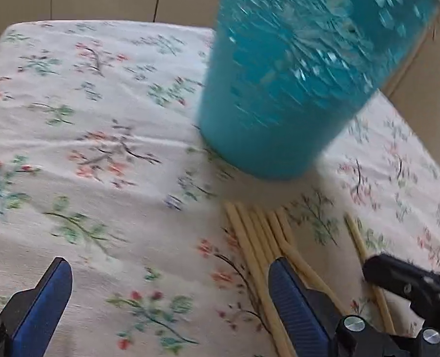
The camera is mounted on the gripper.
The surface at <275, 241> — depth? 17.5 centimetres
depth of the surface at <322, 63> 13.2 centimetres
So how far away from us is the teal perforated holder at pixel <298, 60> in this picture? 13.6 centimetres
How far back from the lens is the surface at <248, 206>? 18.8 centimetres
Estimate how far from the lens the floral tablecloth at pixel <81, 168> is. 16.5 centimetres
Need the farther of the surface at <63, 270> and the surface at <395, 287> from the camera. the surface at <395, 287>
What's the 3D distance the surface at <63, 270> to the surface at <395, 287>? 17.9 centimetres
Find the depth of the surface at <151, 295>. 13.4 centimetres
